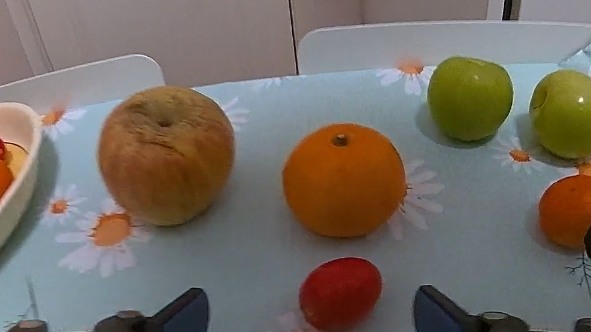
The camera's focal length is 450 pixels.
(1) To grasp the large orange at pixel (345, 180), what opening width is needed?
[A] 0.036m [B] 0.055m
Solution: B
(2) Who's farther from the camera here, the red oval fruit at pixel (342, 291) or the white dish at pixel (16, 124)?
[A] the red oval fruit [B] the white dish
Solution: B
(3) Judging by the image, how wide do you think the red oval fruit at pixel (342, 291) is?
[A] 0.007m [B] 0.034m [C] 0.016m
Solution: B
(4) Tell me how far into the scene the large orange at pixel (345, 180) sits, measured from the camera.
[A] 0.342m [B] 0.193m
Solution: B
